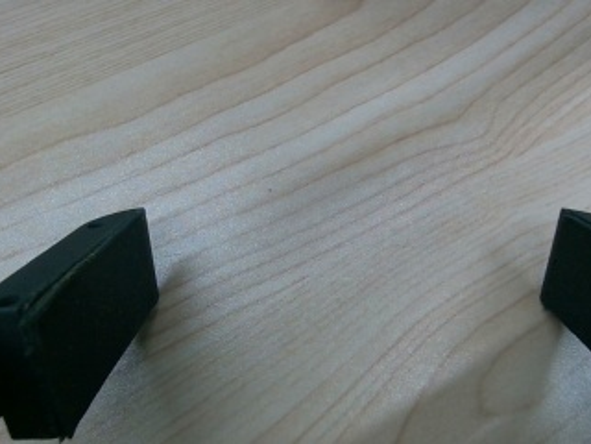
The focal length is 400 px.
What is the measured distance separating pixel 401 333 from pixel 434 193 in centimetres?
4.0

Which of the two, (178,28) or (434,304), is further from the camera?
(178,28)

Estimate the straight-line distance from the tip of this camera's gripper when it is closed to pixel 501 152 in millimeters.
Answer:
52

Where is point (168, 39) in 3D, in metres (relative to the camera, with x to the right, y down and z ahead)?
(-0.041, -0.060, 0.133)

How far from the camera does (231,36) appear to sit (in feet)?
0.444

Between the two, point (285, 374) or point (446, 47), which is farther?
point (446, 47)

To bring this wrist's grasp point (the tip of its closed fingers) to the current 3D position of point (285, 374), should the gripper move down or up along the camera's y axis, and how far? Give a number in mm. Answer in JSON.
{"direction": "down", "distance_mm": 27}

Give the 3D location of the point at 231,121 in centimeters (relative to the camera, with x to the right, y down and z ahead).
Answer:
(-1.9, -3.0, 11.9)

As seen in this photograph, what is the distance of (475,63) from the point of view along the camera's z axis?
0.129 m

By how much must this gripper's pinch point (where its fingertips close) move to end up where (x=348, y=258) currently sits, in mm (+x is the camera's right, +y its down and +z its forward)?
(-2, 2, -11)

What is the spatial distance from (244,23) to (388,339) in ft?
0.369

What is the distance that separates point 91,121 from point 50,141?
1.2 centimetres

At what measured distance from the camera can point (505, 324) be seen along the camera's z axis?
3.72 inches

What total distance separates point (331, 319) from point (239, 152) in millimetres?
53

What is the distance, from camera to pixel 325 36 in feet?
0.440

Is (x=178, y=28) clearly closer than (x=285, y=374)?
No

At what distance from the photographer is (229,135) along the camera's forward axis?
4.61 inches

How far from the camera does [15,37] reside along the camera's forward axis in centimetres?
13.4

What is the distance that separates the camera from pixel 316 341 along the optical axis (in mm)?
94

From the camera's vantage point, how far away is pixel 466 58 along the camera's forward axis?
0.425 ft

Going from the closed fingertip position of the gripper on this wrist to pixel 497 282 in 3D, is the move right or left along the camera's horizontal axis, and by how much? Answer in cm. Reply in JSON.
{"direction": "right", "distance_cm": 3.5}

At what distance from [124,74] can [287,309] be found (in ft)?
0.292

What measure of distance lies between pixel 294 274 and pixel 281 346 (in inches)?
0.69

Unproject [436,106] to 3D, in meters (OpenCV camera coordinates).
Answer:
(0.044, -0.036, 0.122)

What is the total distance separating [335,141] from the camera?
0.117m
